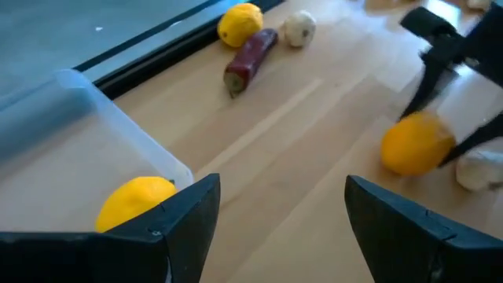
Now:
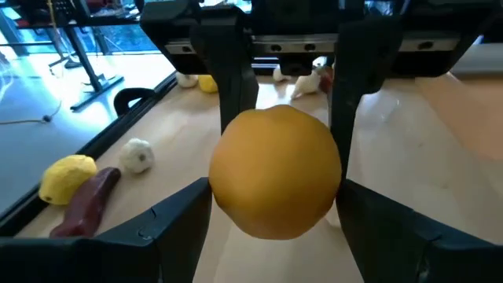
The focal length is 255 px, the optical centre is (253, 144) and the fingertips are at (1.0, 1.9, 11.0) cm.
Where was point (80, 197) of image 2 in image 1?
[249, 46]
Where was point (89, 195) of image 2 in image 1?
[259, 47]
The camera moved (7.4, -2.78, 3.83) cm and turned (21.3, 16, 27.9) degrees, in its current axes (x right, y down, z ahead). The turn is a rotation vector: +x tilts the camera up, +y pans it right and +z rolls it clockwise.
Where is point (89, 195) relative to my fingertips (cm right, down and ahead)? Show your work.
Same point in image 1: (259, 47)
Lens distortion: small
With the camera's turn undone = (259, 47) rotated by (-21.3, -16, -27.9) degrees = (167, 166)
Parallax in x = 167 − 89 = 78 px
Pixels from centre = 167 − 253 = -86 px
Depth = (focal length × move right − pixels from centre × move ahead) ÷ parallax = (255 × 7.4 − (-86) × 3.83) ÷ 78 = (1887 − (-329.38)) ÷ 78 = 2216.38 ÷ 78 = 28.4 cm
Right of the camera ≈ -18.4 cm
Down from the camera ≈ 5.8 cm
From the fingertips = (right, down, depth) − fingertips = (-18.4, 5.8, 28.4) − (1.0, 1.9, 11.0) = (-19.4, 3.9, 17.4) cm
If I closed now, would that point be between the fingertips? no
